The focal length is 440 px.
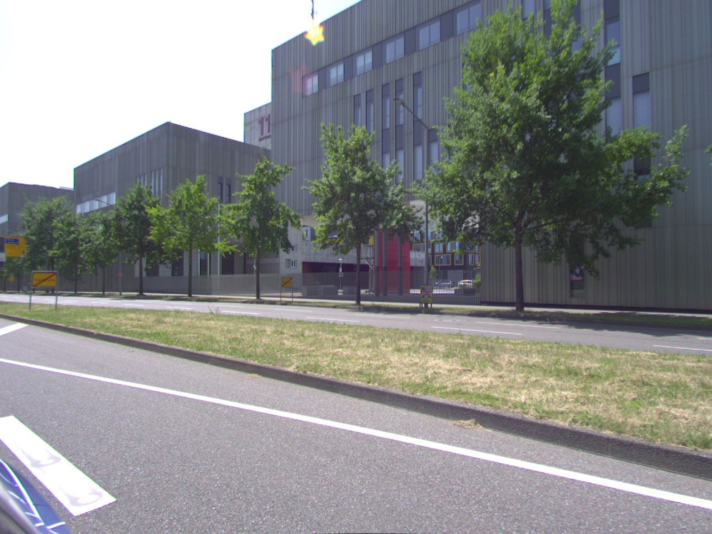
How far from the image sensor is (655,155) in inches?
719

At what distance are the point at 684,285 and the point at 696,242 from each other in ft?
6.79

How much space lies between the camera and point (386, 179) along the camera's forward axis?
26584 mm

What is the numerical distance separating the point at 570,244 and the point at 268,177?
67.5 ft

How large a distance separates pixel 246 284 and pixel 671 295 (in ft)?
118

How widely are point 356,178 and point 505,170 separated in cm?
848

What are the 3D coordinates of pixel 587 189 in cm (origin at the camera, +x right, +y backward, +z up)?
(839, -1577, 272)

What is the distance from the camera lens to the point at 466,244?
23352 millimetres

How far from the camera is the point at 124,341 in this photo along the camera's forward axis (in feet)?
32.2

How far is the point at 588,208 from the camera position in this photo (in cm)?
1608

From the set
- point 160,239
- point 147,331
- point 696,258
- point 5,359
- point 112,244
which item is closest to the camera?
point 5,359

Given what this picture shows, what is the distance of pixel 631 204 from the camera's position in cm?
1660

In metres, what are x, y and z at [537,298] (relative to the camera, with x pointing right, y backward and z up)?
(10.68, -25.65, -1.79)

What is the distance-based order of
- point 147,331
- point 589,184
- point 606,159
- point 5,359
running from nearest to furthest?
point 5,359, point 147,331, point 606,159, point 589,184

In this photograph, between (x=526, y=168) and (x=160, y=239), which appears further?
(x=160, y=239)

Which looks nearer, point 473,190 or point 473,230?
point 473,190

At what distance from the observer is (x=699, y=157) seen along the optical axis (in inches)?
812

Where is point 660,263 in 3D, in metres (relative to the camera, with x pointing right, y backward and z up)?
(15.19, -21.60, 0.16)

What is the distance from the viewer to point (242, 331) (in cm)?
1054

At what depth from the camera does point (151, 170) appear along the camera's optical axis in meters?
61.1

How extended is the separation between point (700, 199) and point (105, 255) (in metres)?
55.4

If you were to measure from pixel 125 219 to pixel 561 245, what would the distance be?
3955 centimetres

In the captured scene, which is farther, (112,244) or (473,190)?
(112,244)
